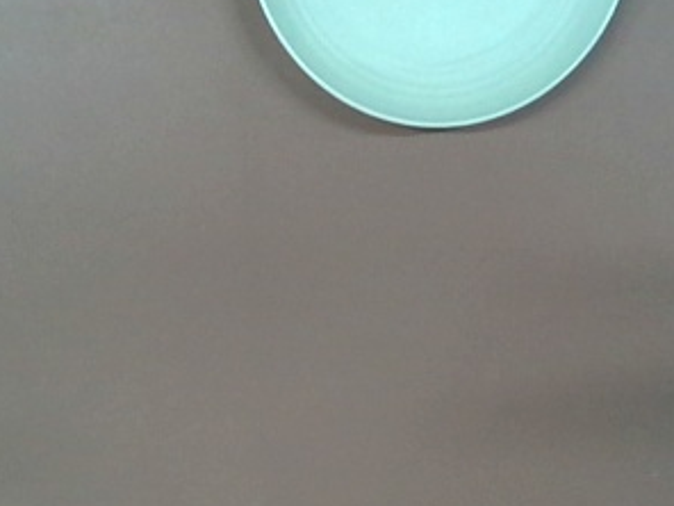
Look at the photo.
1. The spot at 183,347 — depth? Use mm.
593 mm
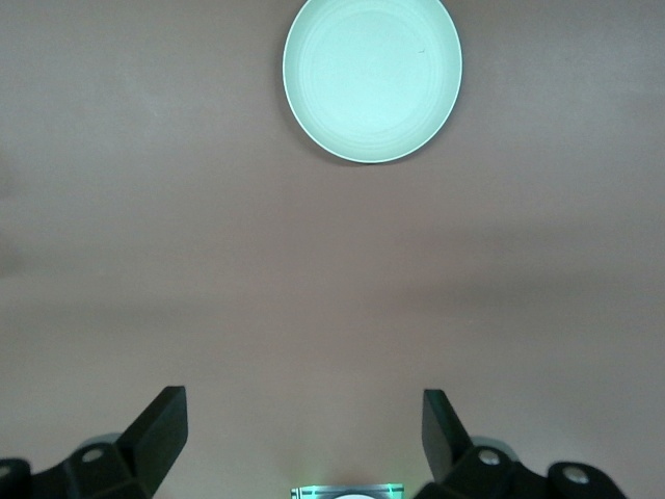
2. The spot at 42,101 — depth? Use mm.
533 mm
